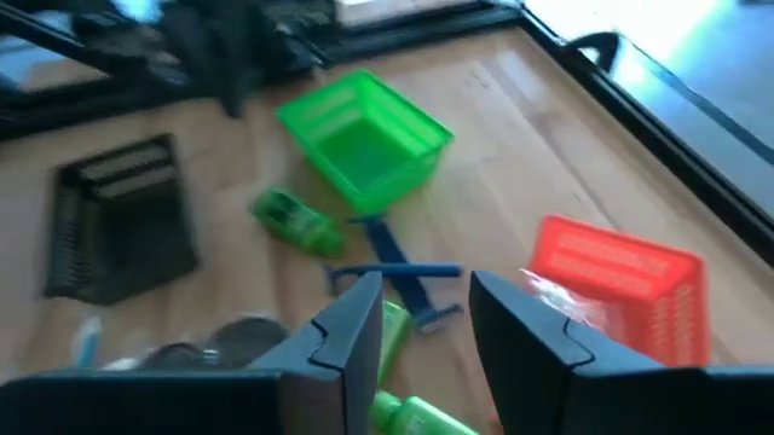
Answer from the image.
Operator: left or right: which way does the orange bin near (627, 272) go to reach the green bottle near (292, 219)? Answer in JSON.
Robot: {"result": "left"}
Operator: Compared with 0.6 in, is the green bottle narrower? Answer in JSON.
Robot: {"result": false}
